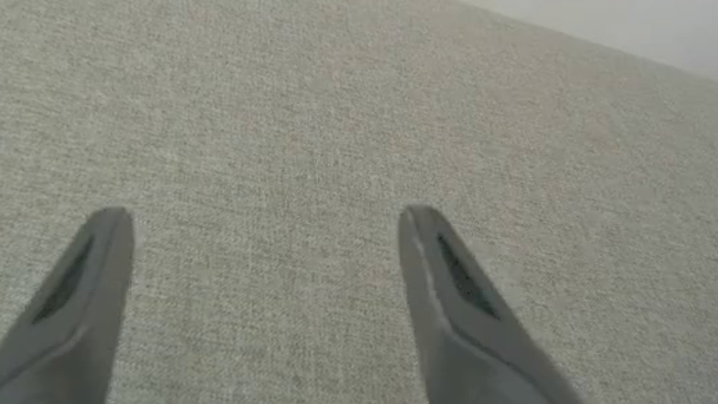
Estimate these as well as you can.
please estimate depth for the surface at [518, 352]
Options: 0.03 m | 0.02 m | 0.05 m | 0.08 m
0.08 m
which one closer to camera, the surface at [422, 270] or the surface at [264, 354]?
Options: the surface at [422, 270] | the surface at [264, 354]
the surface at [422, 270]
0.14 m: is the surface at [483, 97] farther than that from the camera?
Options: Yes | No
Yes
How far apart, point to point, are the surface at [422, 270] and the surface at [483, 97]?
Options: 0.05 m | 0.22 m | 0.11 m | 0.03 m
0.22 m
